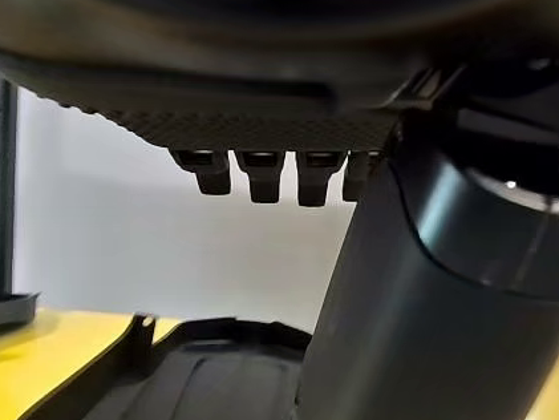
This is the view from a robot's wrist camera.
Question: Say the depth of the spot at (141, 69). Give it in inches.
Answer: Approximately 2.5 in.

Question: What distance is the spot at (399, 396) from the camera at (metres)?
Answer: It's 0.065 m away.

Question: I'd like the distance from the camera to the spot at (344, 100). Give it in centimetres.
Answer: That's 6.4 cm.

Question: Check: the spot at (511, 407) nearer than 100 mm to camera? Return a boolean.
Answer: True

